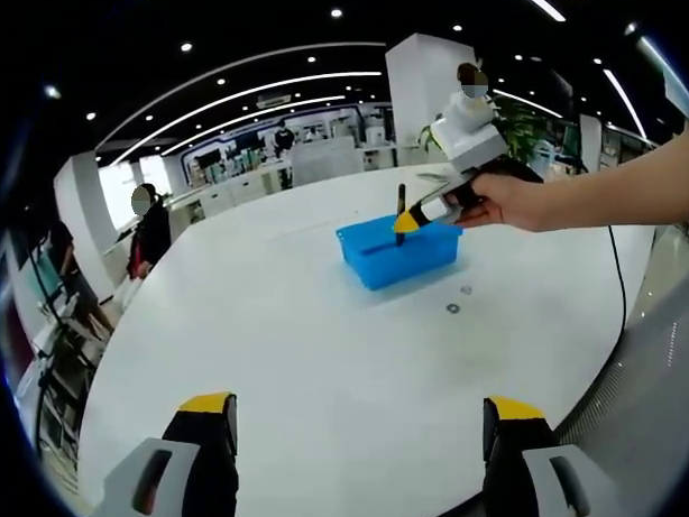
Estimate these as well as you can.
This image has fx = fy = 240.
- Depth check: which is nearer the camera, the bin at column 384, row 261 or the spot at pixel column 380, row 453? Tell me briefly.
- The spot at pixel column 380, row 453 is closer to the camera.
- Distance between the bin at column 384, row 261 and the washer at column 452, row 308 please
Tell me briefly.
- 105 mm
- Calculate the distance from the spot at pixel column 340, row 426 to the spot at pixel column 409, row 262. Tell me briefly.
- That's roughly 224 mm.
